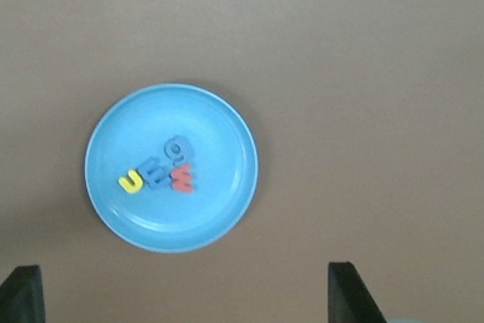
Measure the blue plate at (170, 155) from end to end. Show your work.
Real size ≈ 19.7 cm
Opposite edges: (85, 168), (257, 168)
Apparent size = 257 − 85 = 172 px
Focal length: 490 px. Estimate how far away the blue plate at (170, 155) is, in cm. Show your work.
Depth = focal length × real size ÷ apparent size = 490 × 19.7 ÷ 172 = 56.1 cm
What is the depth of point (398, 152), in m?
0.603
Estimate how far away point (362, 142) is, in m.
0.598
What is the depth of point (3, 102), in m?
0.555
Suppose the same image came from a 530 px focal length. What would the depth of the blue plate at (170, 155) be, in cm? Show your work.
Depth = focal length × real size ÷ apparent size = 530 × 19.7 ÷ 172 = 60.7 cm
